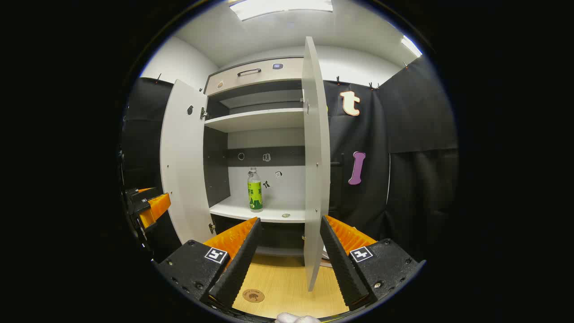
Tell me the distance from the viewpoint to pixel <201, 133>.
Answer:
490 mm
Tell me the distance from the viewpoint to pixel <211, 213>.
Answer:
515 mm
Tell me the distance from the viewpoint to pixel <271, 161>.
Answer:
691 mm
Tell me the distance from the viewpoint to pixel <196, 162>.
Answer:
469 mm
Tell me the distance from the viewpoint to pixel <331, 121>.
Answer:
906 mm
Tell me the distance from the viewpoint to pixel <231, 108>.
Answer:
683 mm
